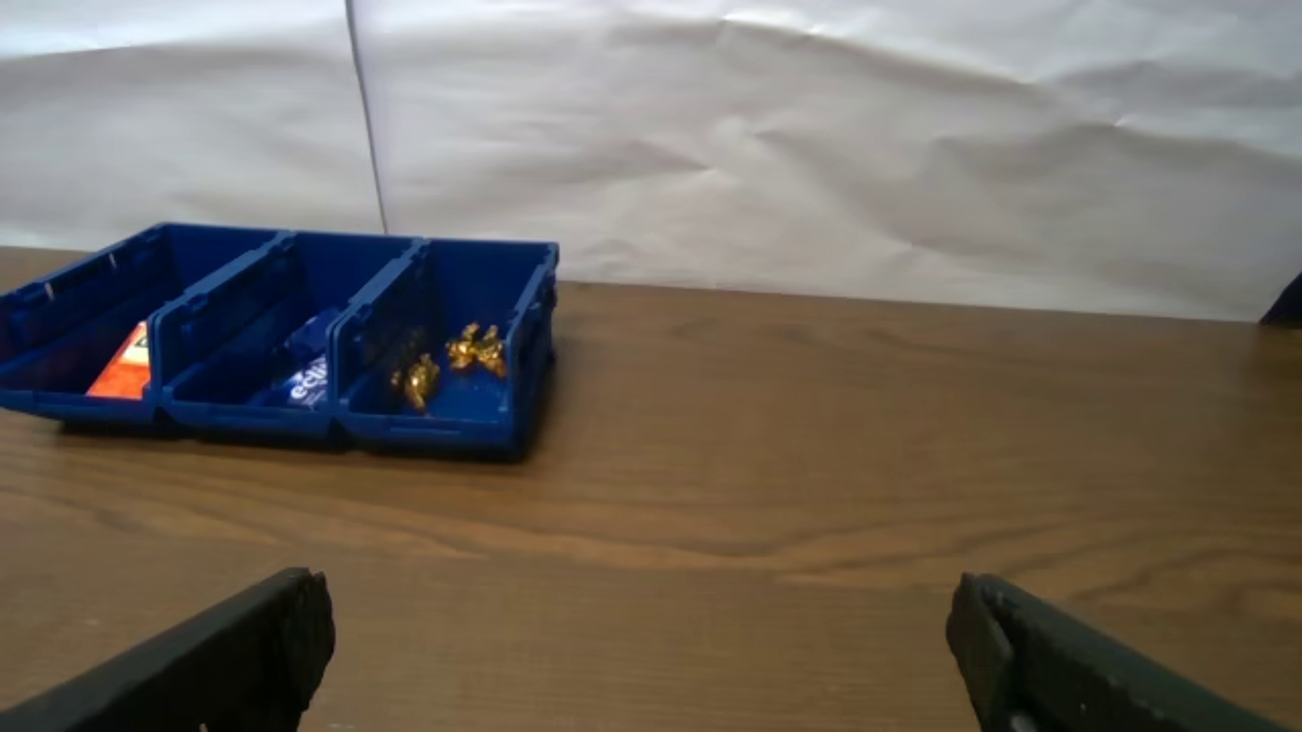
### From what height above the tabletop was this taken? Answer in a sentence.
The camera is at 249 mm.

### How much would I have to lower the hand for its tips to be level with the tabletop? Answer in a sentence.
I'd estimate 171 mm.

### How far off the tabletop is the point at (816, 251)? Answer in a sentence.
It's 44 mm up.

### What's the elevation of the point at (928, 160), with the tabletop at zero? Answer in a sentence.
It's 127 mm up.

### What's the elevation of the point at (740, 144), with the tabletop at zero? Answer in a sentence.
It's 130 mm up.

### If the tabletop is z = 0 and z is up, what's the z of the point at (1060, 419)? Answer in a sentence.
Its height is 0 mm.

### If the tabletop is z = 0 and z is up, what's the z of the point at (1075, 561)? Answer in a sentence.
It's 0 mm up.

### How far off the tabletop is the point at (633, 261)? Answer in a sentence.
Its height is 23 mm.

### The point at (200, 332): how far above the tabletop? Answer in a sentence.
It's 61 mm up.

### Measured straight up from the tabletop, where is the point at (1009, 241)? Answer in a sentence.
Its height is 64 mm.

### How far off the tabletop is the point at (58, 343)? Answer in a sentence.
Its height is 45 mm.

